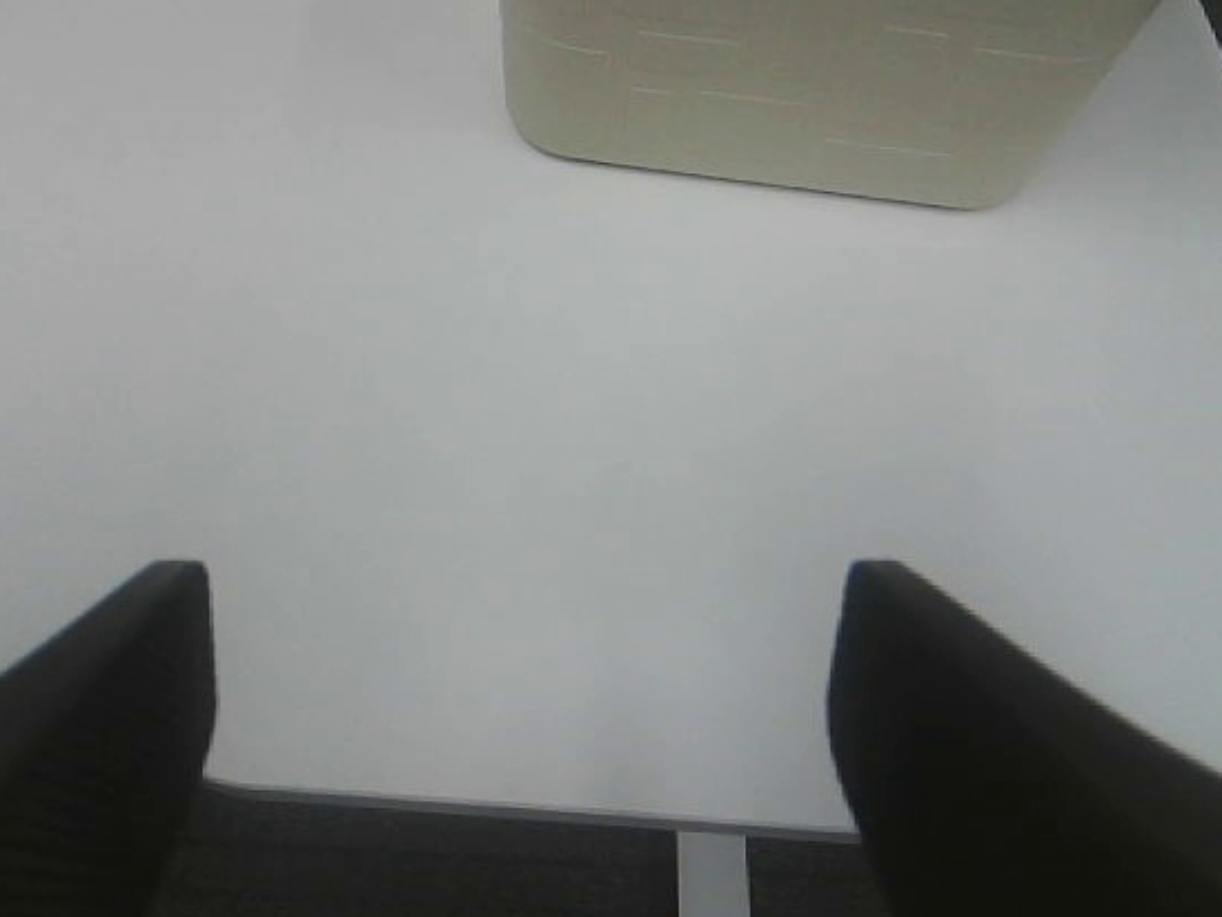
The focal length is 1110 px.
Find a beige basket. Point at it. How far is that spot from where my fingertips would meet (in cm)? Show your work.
Where the fingertips would meet: pixel (525, 640), depth ~ 12.0 cm
Beige basket: pixel (846, 23), depth ~ 34.4 cm
Ahead = object depth - fingertip depth = 34.4 - 12.0 = 22.4 cm
Right of the fingertips ~ 9.9 cm
Down from the fingertips ~ -13.2 cm
Distance = sqrt(ahead**2 + right**2 + down**2) = sqrt(22.4**2 + 9.9**2 + (-13.2)**2) = 27.8 cm
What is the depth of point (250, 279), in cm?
40.3
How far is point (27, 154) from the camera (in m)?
0.43
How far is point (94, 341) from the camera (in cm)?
38.7
